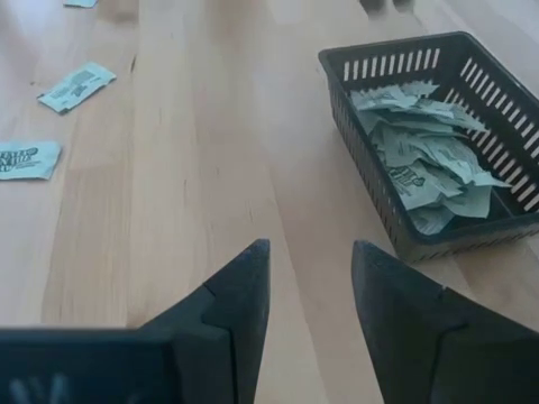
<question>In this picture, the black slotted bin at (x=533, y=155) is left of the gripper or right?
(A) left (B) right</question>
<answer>(B)</answer>
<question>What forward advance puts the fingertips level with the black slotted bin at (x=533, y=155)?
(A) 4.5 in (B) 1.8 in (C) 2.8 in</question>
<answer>(A)</answer>
